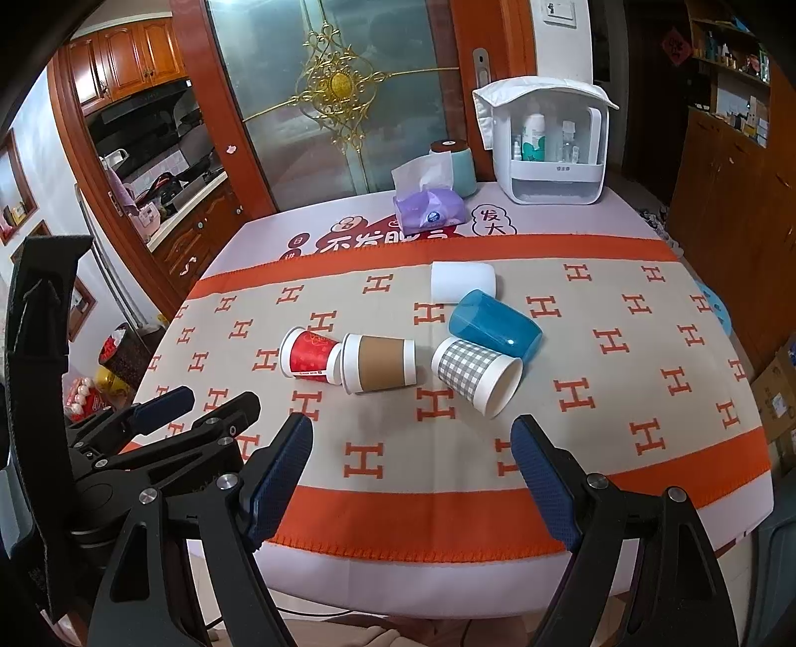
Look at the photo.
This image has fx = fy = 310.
1. Which of the red paper cup at pixel 308,356 or the grey checked paper cup at pixel 485,376 could be slid right, as the camera sees it, without getting any closer to the other?
the grey checked paper cup
2. If the robot collected items in top-down order as shown in the photo, which of the purple tissue pack or the grey checked paper cup at pixel 485,376 would be collected earlier?
the purple tissue pack
3. If a robot correctly reported which side of the blue plastic cup at pixel 482,320 the red paper cup at pixel 308,356 is on, what did it report, left or right?
left
4. Making a collage where they overlap and the real depth order is kept, which of the purple tissue pack or the red paper cup at pixel 308,356 goes in front?
the red paper cup
5. Suppose scene points in front of the lens get negative z values. Which object's z is the minimum of the two, the blue plastic cup at pixel 482,320 or the purple tissue pack?
the purple tissue pack
